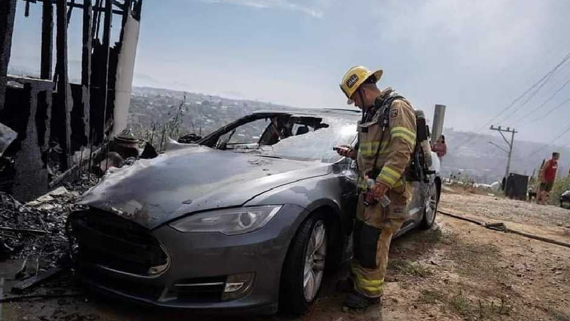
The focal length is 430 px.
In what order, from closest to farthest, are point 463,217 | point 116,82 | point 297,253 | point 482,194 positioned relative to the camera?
point 297,253 → point 463,217 → point 116,82 → point 482,194

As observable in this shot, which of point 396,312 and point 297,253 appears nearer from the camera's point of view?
point 297,253

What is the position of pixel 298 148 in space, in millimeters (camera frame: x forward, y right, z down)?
(3789, 118, -104)

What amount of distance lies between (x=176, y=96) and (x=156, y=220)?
469 inches

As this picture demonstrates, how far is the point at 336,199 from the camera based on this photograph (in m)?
3.17

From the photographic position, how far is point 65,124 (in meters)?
5.84

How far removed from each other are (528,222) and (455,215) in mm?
1441

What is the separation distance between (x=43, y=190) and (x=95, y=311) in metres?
2.92

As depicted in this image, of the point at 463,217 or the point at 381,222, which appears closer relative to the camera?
the point at 381,222

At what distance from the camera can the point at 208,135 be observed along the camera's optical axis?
4.32 meters

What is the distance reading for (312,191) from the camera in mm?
2964

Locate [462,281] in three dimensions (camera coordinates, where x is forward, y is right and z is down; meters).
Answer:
(3.97, 1.63, 1.11)

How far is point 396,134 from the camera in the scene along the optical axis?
3.09 meters

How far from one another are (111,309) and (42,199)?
270cm

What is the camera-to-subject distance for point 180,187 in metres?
2.82

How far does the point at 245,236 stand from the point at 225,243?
124 millimetres

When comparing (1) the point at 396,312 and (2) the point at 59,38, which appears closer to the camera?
(1) the point at 396,312

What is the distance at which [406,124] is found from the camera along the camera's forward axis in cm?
312

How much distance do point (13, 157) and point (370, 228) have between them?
394cm

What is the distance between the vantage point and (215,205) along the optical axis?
259 centimetres

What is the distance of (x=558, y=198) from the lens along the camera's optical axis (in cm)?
1809

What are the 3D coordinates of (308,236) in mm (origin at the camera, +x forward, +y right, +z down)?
(2820, 155, 498)

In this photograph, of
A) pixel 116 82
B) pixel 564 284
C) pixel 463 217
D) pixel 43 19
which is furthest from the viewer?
pixel 116 82
